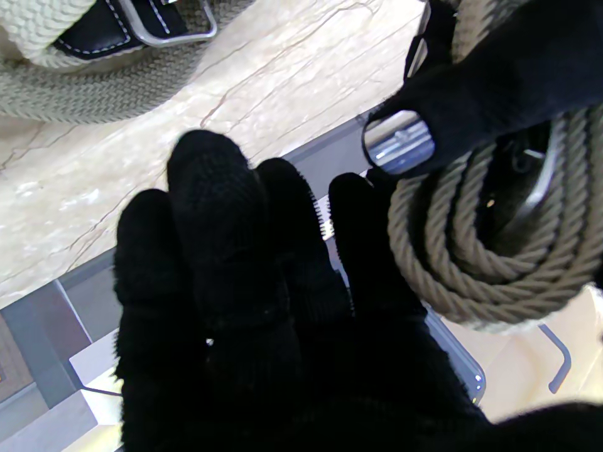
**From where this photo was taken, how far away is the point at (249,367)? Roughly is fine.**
Looks like 78 millimeters.

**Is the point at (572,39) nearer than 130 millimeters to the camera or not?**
Yes.

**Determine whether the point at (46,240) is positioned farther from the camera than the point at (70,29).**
Yes.

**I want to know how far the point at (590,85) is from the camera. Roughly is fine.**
Depth: 70 millimeters.

